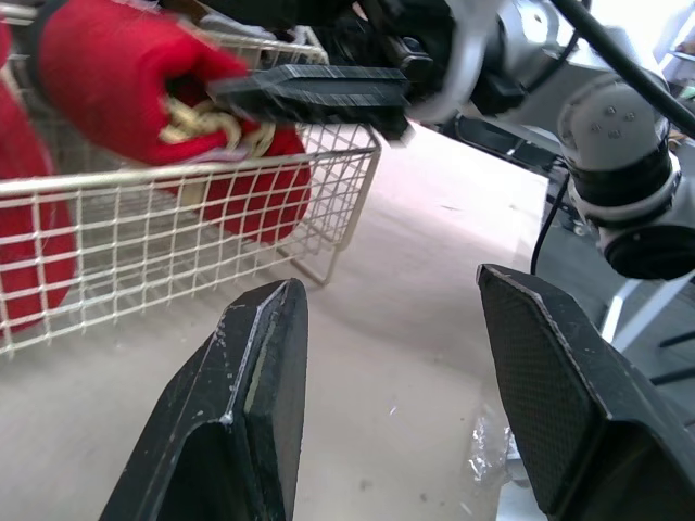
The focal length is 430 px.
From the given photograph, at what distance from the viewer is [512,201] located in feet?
1.773

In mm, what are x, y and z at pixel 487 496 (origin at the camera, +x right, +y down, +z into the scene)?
(62, 107, 192)

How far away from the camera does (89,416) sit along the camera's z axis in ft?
0.558

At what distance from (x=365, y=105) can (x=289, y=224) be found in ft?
0.361

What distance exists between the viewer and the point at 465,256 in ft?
1.247

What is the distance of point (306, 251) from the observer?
11.97 inches

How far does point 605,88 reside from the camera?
234mm

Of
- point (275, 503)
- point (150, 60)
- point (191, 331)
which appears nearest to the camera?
point (275, 503)

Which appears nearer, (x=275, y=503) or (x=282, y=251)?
(x=275, y=503)

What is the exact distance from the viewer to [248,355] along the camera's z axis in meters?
0.065

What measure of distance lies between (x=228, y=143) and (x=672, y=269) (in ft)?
0.957

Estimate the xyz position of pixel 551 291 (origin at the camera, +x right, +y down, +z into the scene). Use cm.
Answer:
(3.5, 0.6, 7.5)

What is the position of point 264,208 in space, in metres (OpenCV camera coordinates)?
(-0.046, -0.027, 0.234)

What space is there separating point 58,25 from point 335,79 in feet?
0.366

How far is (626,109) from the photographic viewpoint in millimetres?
236

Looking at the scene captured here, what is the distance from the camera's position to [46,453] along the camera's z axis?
0.155 metres

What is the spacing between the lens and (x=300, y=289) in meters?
0.089

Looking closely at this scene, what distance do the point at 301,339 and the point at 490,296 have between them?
1.71 inches

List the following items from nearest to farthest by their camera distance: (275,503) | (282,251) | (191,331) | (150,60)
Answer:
(275,503)
(150,60)
(191,331)
(282,251)

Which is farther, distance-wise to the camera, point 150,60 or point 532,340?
point 150,60

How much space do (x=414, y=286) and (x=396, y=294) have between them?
2.1 cm

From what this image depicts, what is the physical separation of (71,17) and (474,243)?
0.340 metres
